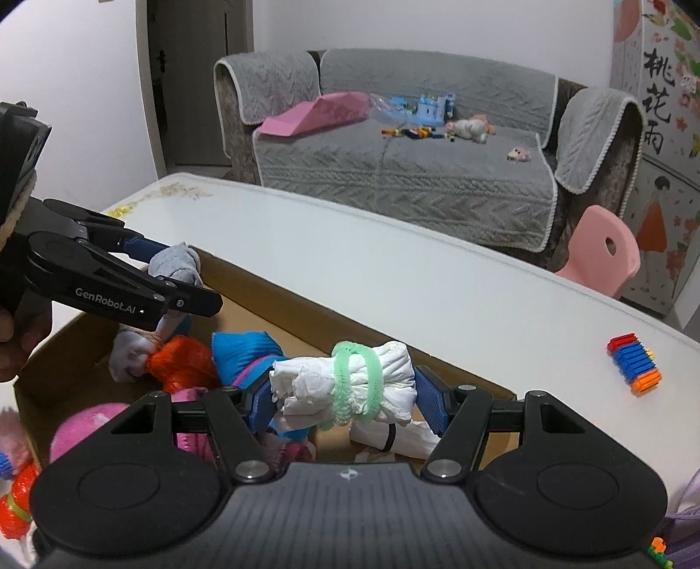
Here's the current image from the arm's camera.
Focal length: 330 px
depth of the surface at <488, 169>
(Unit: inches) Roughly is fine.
Its depth is about 34 in.
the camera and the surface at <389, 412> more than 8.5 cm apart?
Yes.
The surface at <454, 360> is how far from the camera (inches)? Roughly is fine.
Around 10 in.
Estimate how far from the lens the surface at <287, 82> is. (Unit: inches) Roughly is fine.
About 49 in from the camera.
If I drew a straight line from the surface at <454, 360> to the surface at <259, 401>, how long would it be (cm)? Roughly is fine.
Somewhere around 19 cm.
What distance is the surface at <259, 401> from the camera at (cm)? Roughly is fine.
Its depth is about 10 cm.
